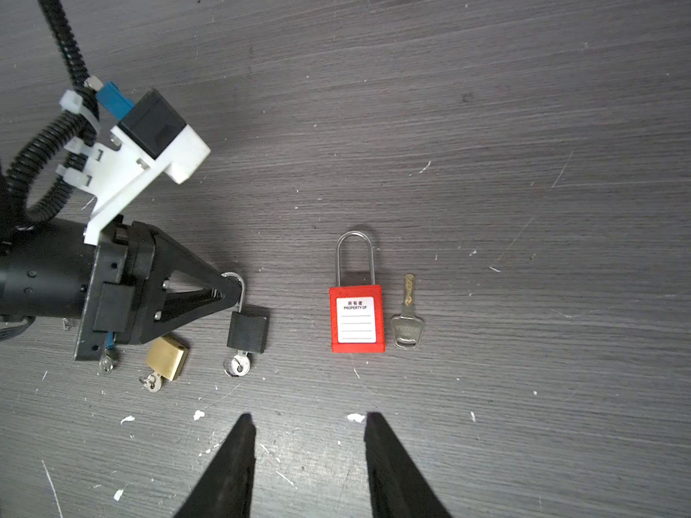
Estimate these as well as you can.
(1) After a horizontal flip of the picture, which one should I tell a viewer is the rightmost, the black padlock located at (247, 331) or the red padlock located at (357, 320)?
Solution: The black padlock
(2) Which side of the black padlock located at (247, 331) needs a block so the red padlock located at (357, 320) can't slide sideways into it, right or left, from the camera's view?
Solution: Right
